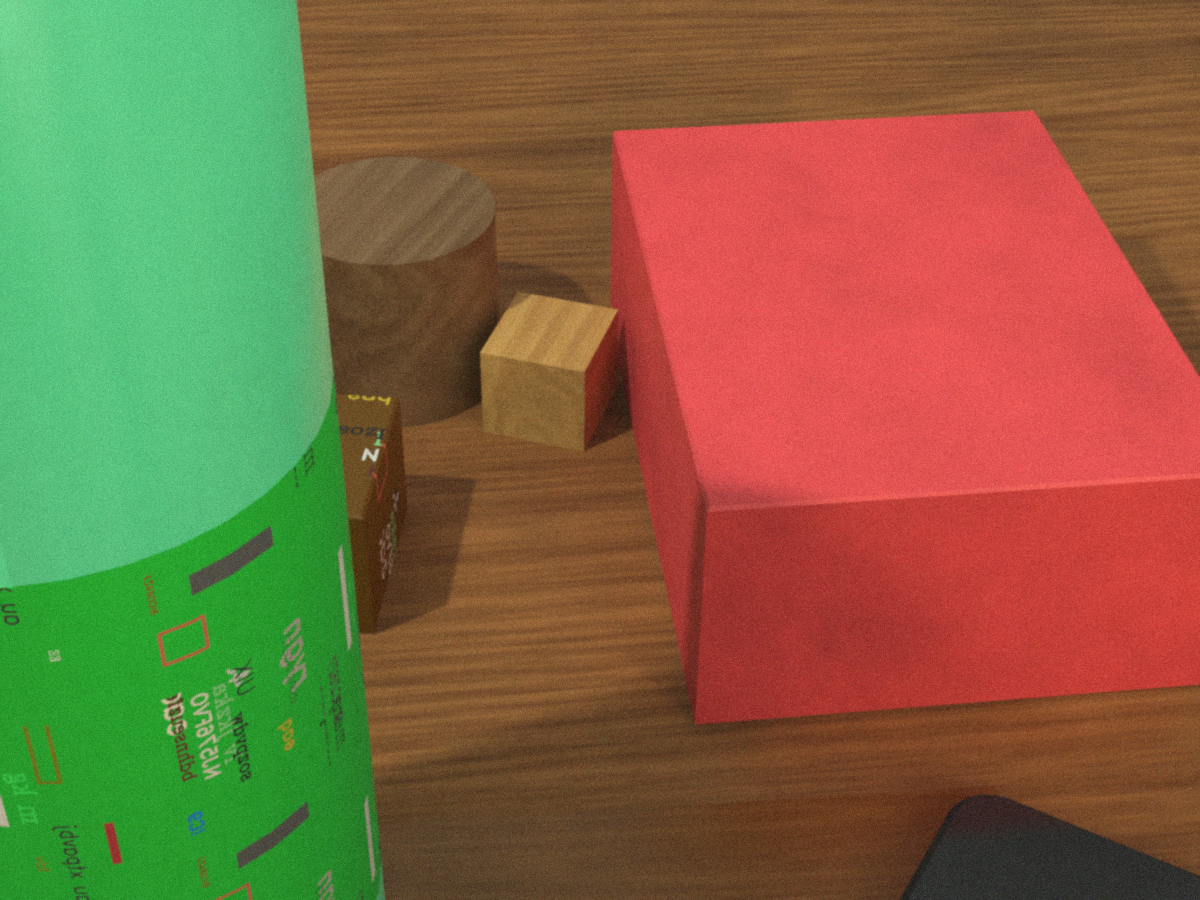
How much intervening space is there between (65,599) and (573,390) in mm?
272

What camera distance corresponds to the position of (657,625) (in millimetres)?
475

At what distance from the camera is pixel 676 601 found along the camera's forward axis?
1.531 ft

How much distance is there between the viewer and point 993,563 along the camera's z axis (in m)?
0.43

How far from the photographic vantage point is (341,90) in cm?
70.1

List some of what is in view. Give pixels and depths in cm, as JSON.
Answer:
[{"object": "box", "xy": [901, 418], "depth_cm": 43.2}, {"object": "block", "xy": [549, 370], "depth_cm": 51.7}]

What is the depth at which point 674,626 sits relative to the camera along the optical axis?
0.47 m

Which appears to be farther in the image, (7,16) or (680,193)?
(680,193)

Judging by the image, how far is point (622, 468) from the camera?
525 millimetres

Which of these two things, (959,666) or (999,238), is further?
(999,238)

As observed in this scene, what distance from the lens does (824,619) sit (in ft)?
1.41

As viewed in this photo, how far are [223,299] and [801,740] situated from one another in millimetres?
238

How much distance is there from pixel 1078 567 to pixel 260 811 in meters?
0.21

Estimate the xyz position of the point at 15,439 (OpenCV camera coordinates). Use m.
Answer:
(-0.074, -0.001, 0.240)

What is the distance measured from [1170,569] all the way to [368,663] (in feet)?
0.63

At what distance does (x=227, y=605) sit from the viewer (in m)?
0.27

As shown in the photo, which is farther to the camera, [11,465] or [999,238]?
[999,238]

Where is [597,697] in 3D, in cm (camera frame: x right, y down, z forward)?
(-0.1, 6.0, 45.5)
